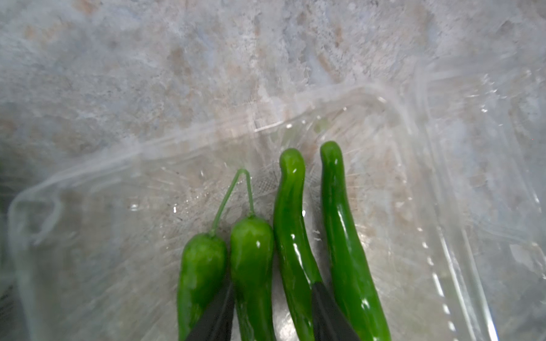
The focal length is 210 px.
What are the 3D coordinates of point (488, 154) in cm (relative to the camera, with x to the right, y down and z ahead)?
(13.1, -0.9, 12.5)

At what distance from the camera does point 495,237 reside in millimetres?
124

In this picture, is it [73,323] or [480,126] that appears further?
[480,126]

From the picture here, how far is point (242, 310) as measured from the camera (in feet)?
0.32

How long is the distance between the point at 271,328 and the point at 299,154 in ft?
0.27

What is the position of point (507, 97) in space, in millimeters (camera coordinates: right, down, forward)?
(146, -42, 128)

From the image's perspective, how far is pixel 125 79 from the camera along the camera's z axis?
111 millimetres

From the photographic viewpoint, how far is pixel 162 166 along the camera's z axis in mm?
111

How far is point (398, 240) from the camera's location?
0.12 meters

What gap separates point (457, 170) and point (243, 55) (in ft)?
0.46

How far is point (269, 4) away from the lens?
119mm

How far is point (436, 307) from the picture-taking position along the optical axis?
0.12m

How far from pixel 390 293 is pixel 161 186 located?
5.60 inches

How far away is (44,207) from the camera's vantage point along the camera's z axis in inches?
4.12

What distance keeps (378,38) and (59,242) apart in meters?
0.20

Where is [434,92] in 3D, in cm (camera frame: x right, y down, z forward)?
(9.7, -4.4, 12.5)

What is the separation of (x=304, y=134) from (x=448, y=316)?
134 millimetres

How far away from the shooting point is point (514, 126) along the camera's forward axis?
128 millimetres

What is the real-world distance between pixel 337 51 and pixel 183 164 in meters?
0.11
